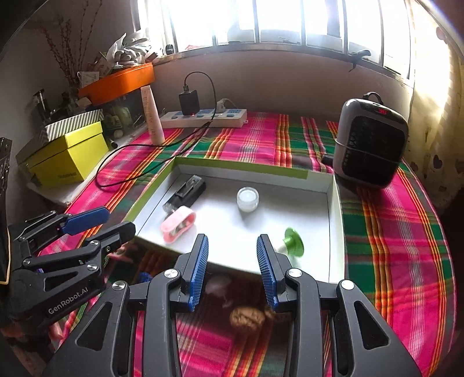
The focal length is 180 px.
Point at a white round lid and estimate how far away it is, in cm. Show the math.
Position in the image: (247, 195)
Endpoints: (247, 186), (247, 211)
Apparent size = 211 − 186 = 25 px
Real size ≈ 3.2 cm
Depth = focal length × real size ÷ apparent size = 180 × 3.2 ÷ 25 = 23.0 cm
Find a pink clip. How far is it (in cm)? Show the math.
Position in the image: (181, 220)
Endpoints: (170, 215), (184, 232)
Apparent size = √((184 − 170)² + (232 − 215)²) = 22 px
Real size ≈ 2.6 cm
Depth = focal length × real size ÷ apparent size = 180 × 2.6 ÷ 22 = 21.3 cm
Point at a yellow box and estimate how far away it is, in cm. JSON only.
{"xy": [89, 144], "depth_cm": 34.5}
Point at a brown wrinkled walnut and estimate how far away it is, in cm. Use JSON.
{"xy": [245, 318], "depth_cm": 11.9}
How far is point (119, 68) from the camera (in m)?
0.340
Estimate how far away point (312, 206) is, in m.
0.219
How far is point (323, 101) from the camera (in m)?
0.439
